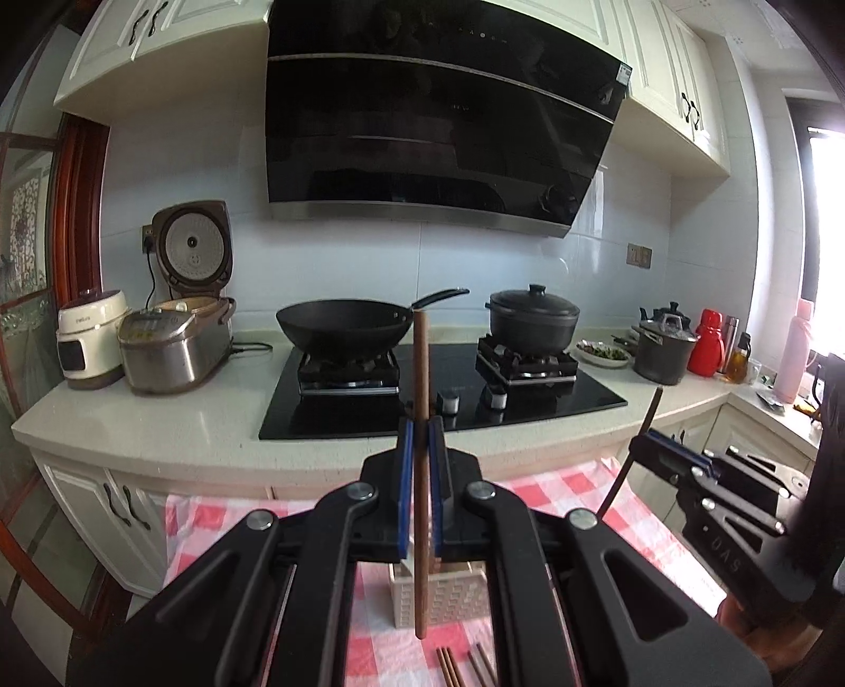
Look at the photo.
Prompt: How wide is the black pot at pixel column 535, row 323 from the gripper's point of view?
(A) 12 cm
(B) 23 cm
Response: (B) 23 cm

